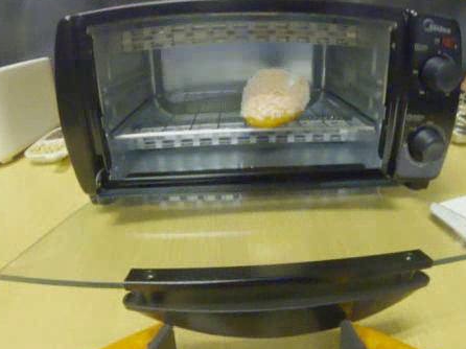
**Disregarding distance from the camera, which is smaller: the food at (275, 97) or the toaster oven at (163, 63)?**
The food

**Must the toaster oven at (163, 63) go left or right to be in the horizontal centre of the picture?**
Right

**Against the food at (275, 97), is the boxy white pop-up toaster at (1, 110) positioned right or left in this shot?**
Left

